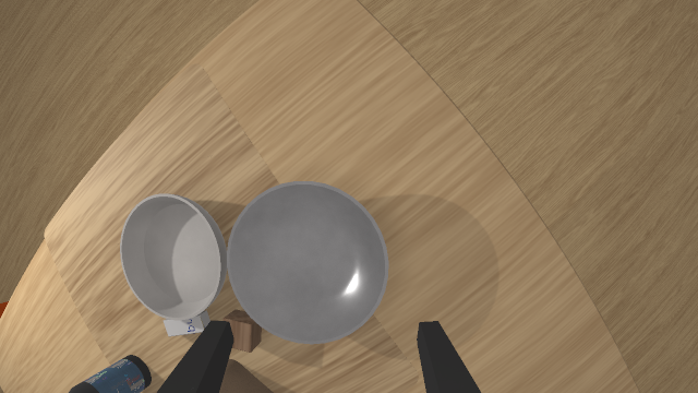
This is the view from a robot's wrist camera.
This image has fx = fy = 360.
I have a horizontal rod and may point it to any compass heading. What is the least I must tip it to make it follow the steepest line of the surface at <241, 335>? about 0°
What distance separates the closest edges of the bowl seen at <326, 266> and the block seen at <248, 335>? about 1.4cm
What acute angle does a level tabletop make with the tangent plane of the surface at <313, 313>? about 44°
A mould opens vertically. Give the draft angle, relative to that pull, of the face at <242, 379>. about 0°
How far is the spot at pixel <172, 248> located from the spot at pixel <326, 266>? about 17.0cm
